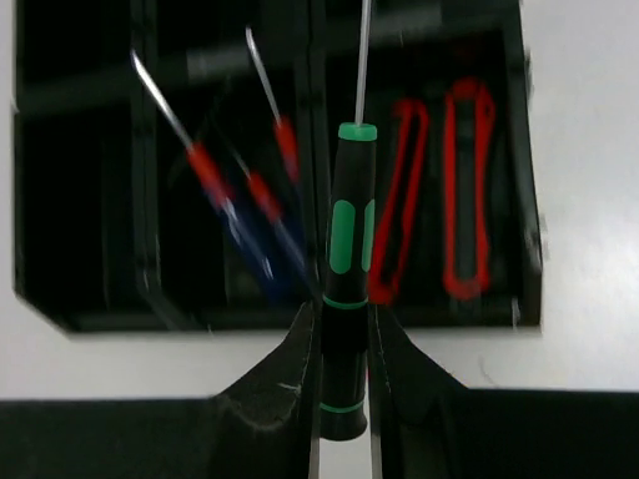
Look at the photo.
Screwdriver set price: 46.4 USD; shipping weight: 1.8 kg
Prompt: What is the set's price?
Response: The screwdriver set costs 46.4 USD.

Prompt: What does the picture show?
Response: A gripper holds a black and green screwdriver above a black compartment tray containing red and blue screwdrivers and red-handled tools on a pale surface.

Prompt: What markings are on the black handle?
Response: Green ovals and thin green rings

Prompt: How far into the scene is the tray at (x=85, y=222), counting from the camera? (Unit: centimetres)
Response: 41.7

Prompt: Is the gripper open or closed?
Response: The gripper is closed around a screwdriver handle.

Prompt: Which one is less deep in the scene, the surface at (x=112, y=157) or the surface at (x=618, y=377)?
Response: surface at (x=618, y=377)

Prompt: Is the tiny black-green screwdriver at (x=348, y=236) or is the surface at (x=265, y=243) the farther one from the camera?
Response: surface at (x=265, y=243)

